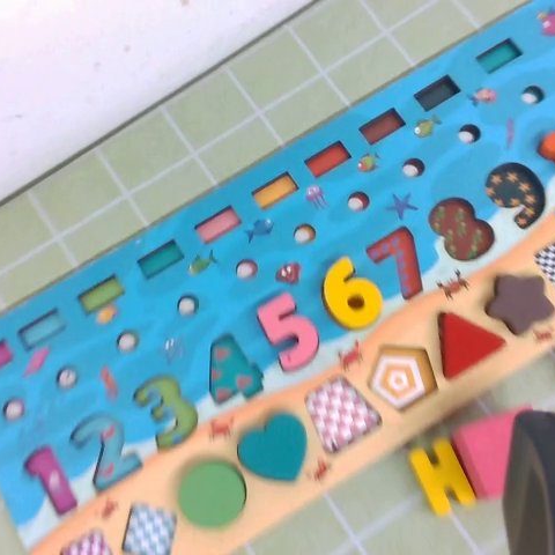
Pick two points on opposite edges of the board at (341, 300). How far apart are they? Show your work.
Actual size ≈ 18.2 cm
Edges: (260, 162), (418, 431)
Size in pixels = sqrt((418 - 260)^2 + (431 - 162)^2) = 312 px
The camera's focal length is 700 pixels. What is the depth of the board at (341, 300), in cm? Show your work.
Distance from the camera = focal length * actual size / size in pixels = 700 * 18.2 / 312 = 40.8 cm
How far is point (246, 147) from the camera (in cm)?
43.6
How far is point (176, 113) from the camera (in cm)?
44.7
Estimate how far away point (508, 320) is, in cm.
38.1
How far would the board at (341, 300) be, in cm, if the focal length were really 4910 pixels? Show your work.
Distance from the camera = focal length * actual size / size in pixels = 4910 * 18.2 / 312 = 286.4 cm
